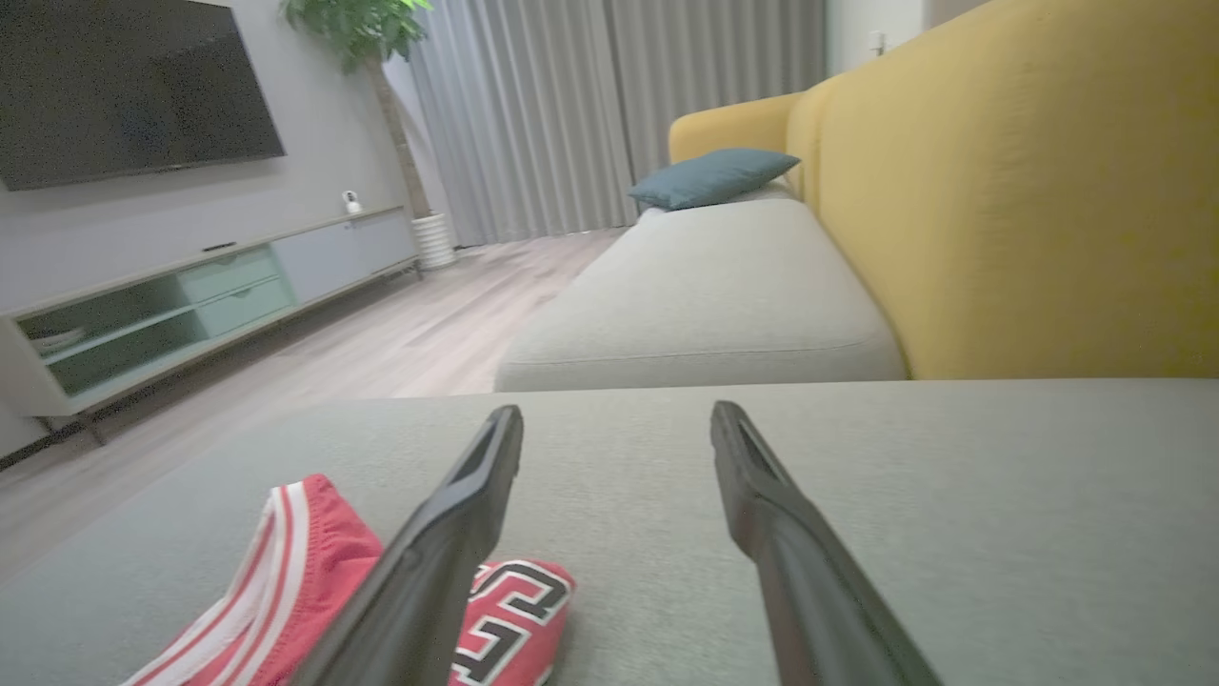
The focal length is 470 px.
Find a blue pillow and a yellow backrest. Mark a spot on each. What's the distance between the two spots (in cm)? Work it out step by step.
Blue pillow: pixel (729, 172), depth ~ 158.3 cm
Yellow backrest: pixel (1013, 170), depth ~ 39.2 cm
Gap in the image plane ~ 52.4 cm
Depth gap = 158.3 - 39.2 = 119.1 cm
Straight-line distance = sqrt(gap in the image plane**2 + depth gap**2) = sqrt(52.4**2 + 119.1**2) = 130.1 cm
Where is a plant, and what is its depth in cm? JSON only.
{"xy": [369, 30], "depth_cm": 280.9}
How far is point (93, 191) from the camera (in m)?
1.79
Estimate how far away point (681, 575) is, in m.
0.24
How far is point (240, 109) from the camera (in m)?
2.29
